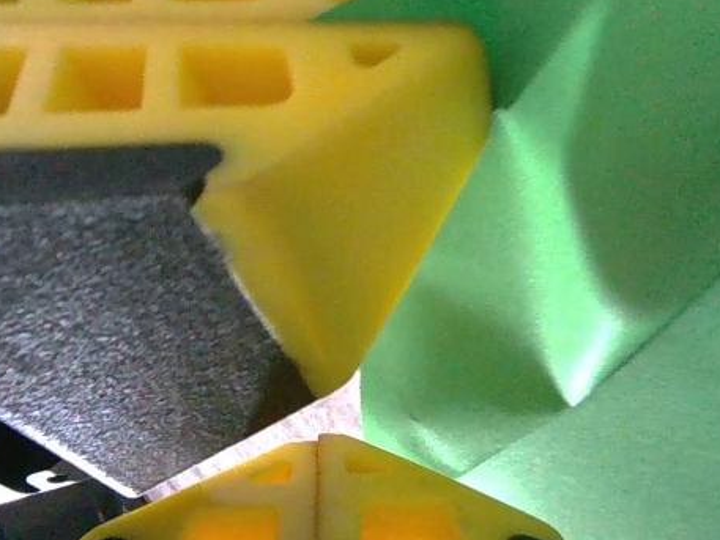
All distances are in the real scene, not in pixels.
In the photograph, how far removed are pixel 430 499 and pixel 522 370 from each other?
0.02 meters

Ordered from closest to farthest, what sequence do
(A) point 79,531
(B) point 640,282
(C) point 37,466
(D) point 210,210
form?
(D) point 210,210
(B) point 640,282
(C) point 37,466
(A) point 79,531

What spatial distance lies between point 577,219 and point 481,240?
0.01 metres

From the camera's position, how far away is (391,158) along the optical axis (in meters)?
0.06

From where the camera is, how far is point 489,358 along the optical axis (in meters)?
0.09

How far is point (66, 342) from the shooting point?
5.3 cm

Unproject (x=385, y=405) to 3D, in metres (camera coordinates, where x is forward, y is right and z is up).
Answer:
(0.114, 0.004, -0.025)

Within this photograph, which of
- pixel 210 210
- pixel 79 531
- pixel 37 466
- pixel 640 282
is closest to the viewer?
pixel 210 210

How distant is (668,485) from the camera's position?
0.243 ft

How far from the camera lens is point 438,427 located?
0.342 ft

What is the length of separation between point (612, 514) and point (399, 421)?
0.04 m

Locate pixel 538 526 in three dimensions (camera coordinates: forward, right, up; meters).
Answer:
(0.068, 0.019, -0.027)

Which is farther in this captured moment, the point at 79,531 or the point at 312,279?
the point at 79,531

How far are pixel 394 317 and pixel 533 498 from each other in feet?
0.11

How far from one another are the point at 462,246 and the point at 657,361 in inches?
1.10

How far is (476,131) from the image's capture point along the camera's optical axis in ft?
0.24

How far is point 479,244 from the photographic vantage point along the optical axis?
0.08 m

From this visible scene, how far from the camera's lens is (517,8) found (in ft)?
0.21

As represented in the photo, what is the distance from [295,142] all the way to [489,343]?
0.05 m

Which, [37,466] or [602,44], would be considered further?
[37,466]

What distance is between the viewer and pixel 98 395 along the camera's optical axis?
0.06 metres

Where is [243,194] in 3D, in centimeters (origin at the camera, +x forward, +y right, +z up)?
(4.5, -0.9, 0.6)

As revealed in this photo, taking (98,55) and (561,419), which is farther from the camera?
(561,419)
